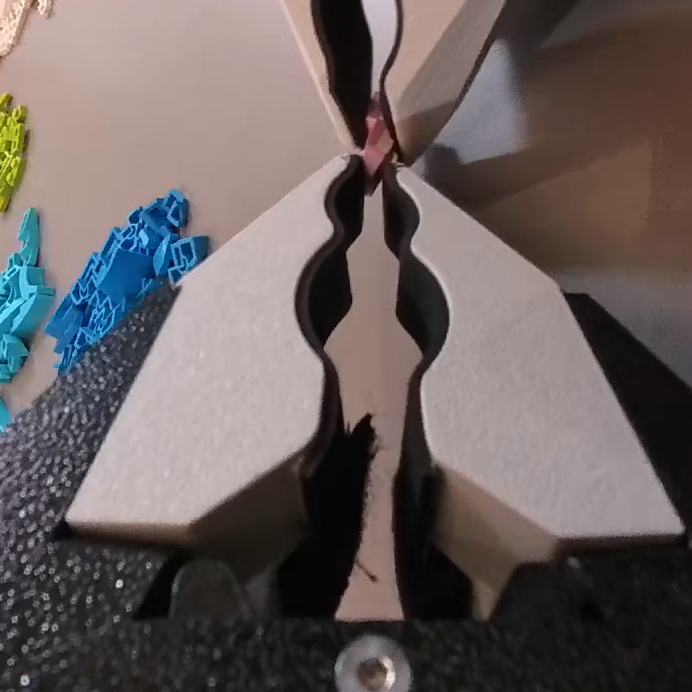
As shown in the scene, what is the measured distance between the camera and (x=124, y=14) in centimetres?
27.9

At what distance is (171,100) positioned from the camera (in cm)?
23.8

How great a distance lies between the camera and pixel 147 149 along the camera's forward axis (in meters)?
0.247

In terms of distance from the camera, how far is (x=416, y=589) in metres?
0.144
